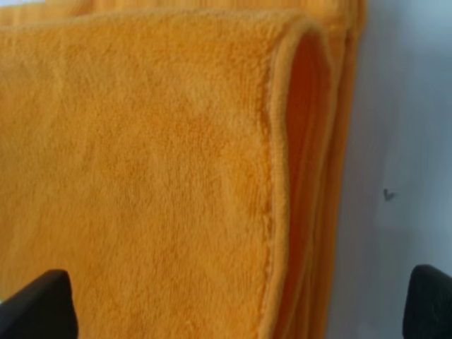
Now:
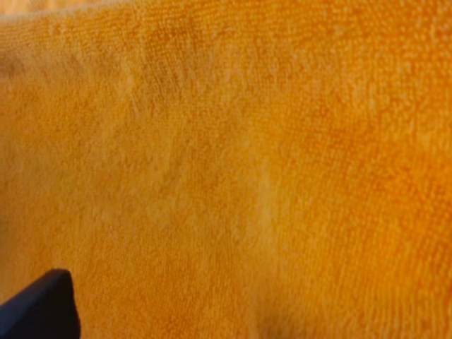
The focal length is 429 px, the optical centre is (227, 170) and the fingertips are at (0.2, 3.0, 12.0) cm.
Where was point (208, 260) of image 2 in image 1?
[116, 220]
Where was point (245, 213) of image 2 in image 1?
[138, 183]
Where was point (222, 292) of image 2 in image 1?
[124, 244]
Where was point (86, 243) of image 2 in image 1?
[37, 212]
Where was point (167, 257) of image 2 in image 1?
[89, 221]
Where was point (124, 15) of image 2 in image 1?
[51, 34]
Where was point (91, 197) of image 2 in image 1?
[39, 176]
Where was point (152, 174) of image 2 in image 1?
[76, 156]
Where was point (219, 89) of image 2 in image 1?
[115, 90]
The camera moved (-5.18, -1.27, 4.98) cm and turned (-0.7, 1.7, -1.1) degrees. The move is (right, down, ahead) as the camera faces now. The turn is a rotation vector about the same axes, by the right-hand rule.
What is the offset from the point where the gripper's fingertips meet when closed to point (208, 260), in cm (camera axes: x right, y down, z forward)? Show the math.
Same point in image 1: (116, 220)
Lens distortion: small
Without the rotation = (116, 220) rotated by (0.7, -1.7, 1.1) degrees = (102, 213)
Parallax in x = 102 - 208 = -106 px
Pixels from centre = 102 - 227 = -125 px
Depth = (focal length * move right - pixels from centre * move ahead) / parallax = (429 * (-5.18) - (-125) * 4.98) / (-106) = (-2222.22 - (-622.5)) / (-106) = -1599.72 / (-106) = 15.1 cm
Right of the camera = (x - centre x) * depth / focal length = (208 - 227) * 15.1 / 429 = -0.7 cm
Down from the camera = (y - centre y) * depth / focal length = (260 - 170) * 15.1 / 429 = 3.2 cm
From the fingertips = (right, down, depth) - fingertips = (-0.7, 3.2, 15.1) - (0.2, 3.0, 12.0) = (-0.9, 0.2, 3.1) cm
Would closing now pinch that exact spot? no
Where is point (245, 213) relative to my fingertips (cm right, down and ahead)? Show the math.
Same point in image 1: (138, 183)
Lens distortion: small
Without the rotation = (138, 183) rotated by (0.7, -1.7, 1.1) degrees = (124, 176)
Parallax in x = 124 - 245 = -121 px
Pixels from centre = 124 - 227 = -103 px
Depth = (focal length * move right - pixels from centre * move ahead) / parallax = (429 * (-5.18) - (-103) * 4.98) / (-121) = (-2222.22 - (-512.94)) / (-121) = -1709.28 / (-121) = 14.1 cm
Right of the camera = (x - centre x) * depth / focal length = (245 - 227) * 14.1 / 429 = 0.6 cm
Down from the camera = (y - centre y) * depth / focal length = (213 - 170) * 14.1 / 429 = 1.4 cm
From the fingertips = (right, down, depth) - fingertips = (0.6, 1.4, 14.1) - (0.2, 3.0, 12.0) = (0.4, -1.6, 2.1) cm
Would closing now pinch that exact spot? no
